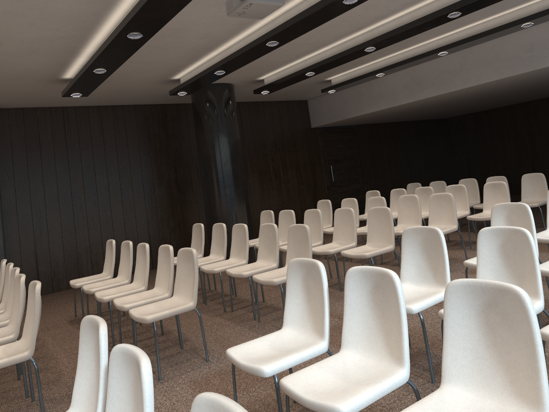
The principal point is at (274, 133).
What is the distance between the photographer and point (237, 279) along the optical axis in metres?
6.90

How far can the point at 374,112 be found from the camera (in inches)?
396

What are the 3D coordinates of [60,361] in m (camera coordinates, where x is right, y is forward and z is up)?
(-1.98, 4.33, -2.11)

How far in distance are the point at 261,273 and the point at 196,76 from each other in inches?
123

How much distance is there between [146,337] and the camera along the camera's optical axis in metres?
4.70

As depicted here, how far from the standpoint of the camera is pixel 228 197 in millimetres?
7990

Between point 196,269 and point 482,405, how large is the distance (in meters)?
2.62

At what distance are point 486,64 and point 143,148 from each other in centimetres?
632

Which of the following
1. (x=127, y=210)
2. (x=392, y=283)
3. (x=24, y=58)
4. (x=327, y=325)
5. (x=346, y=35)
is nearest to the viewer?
(x=392, y=283)

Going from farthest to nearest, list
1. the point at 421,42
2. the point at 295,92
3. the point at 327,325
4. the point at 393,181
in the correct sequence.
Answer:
the point at 393,181 → the point at 295,92 → the point at 421,42 → the point at 327,325

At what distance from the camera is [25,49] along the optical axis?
5.12 meters

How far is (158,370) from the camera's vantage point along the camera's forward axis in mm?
3586

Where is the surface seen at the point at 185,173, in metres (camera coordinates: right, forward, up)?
(-1.80, 9.48, -0.80)

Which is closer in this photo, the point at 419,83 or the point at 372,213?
the point at 372,213

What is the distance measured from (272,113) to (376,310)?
28.4ft

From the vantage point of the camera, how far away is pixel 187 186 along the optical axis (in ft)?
31.0

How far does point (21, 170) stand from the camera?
784 cm

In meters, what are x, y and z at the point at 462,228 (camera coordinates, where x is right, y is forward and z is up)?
(3.47, 8.65, -1.74)

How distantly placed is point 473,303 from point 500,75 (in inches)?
256

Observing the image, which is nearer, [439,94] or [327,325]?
[327,325]

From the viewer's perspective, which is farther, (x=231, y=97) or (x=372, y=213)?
(x=231, y=97)

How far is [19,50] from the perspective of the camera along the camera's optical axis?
512cm

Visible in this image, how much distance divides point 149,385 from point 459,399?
1197mm
